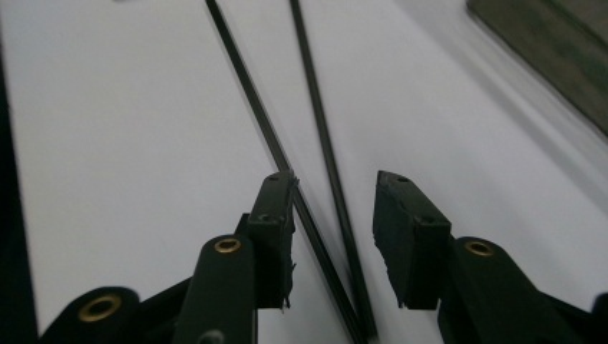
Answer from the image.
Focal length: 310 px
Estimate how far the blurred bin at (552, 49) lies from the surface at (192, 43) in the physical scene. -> 19.6 cm
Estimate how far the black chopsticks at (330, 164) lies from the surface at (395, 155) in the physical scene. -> 3.2 cm
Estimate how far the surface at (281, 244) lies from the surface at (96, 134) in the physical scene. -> 13.9 cm
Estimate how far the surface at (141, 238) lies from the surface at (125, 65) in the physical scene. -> 10.8 cm
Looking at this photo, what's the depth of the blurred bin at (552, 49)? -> 15.7 cm
